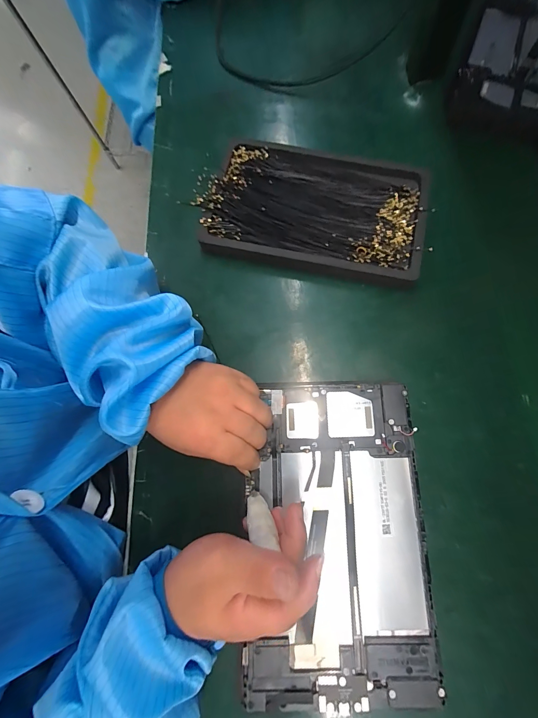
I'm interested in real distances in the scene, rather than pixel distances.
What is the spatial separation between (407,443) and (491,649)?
182mm

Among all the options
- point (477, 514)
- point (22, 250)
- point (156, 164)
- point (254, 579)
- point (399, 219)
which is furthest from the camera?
point (156, 164)

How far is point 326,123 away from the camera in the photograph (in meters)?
0.416

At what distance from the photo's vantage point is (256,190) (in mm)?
361

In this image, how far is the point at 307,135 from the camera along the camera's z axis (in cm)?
42.5

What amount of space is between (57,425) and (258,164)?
1.134 ft

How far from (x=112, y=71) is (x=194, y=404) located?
2.631ft

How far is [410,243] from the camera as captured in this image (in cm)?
32.2

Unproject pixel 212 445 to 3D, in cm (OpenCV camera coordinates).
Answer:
(-4.0, 6.5, 22.4)

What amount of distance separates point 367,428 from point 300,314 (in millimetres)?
142

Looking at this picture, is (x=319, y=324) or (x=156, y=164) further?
(x=156, y=164)

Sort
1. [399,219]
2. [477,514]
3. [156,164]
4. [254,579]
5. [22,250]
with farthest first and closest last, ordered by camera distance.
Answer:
[156,164] → [399,219] → [477,514] → [22,250] → [254,579]

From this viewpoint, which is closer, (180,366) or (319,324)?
(180,366)

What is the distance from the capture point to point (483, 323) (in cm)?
31.7

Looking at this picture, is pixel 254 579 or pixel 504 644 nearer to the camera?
pixel 254 579

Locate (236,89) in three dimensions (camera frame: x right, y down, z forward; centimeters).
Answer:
(-4.2, -39.4, 45.0)

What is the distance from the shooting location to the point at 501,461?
10.25 inches

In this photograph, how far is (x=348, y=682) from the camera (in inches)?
8.31

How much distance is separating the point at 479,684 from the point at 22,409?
0.409m

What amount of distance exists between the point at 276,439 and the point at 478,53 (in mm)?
585

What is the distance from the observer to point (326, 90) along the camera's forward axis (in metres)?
0.411

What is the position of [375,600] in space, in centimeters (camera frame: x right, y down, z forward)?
(8.6, 19.2, 22.5)

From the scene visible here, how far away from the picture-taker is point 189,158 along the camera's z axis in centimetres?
39.8
